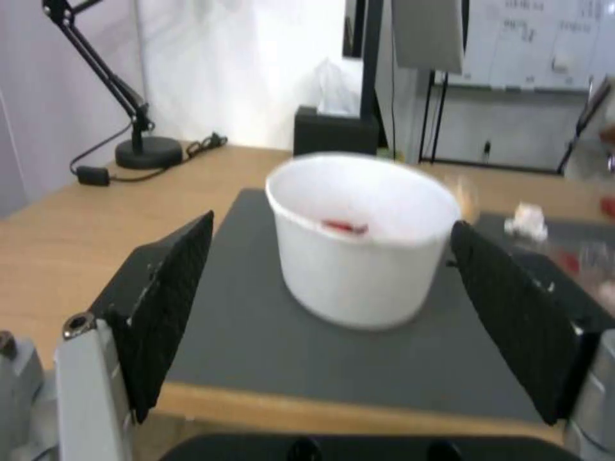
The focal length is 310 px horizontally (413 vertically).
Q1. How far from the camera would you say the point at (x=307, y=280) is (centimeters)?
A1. 33.8 centimeters

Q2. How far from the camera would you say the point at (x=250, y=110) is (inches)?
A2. 34.3 inches

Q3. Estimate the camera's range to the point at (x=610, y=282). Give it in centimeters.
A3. 42.7 centimeters

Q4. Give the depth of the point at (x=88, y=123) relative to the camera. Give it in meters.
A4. 0.877 meters

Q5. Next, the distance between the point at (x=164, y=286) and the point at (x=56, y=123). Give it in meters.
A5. 1.064 meters

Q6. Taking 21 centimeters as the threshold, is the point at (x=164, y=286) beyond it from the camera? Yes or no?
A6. No

